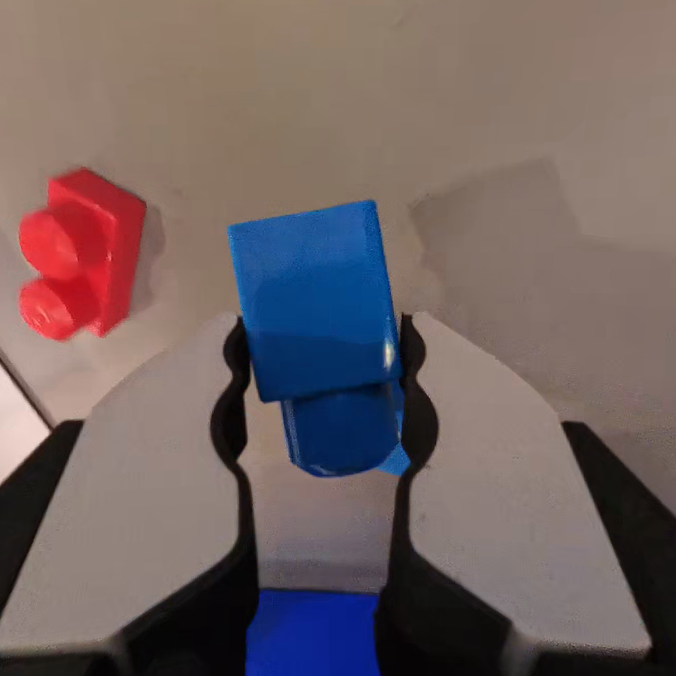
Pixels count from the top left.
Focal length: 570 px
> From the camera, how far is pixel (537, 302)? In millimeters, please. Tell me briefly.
In this image, the depth of pixel (537, 302) is roughly 192 mm.
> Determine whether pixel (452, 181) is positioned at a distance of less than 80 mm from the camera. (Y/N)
N
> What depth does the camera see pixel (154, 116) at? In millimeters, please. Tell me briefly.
Pixel (154, 116) appears at a camera distance of 208 mm.
